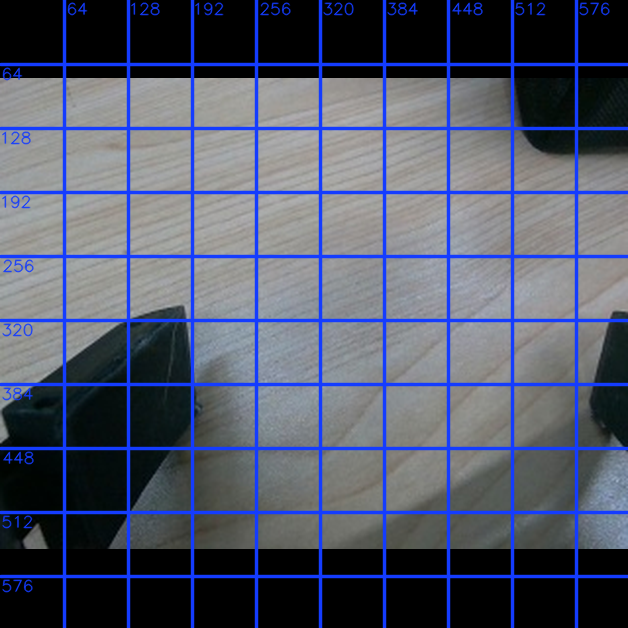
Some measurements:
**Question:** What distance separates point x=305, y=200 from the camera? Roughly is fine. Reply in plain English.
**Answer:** Depth: 12 cm.

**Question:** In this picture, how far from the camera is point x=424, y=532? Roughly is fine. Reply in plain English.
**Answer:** Looks like 8 cm.

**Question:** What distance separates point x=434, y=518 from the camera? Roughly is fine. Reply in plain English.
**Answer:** Estimated at 9 cm.

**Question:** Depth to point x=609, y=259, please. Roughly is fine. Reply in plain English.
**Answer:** Close to 11 cm.

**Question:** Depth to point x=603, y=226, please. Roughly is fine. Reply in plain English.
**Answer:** 11 cm.

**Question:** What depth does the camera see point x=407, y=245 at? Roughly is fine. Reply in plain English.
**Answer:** The camera is 11 cm from point x=407, y=245.

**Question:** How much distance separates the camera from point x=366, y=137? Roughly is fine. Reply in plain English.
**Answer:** That's 13 cm.

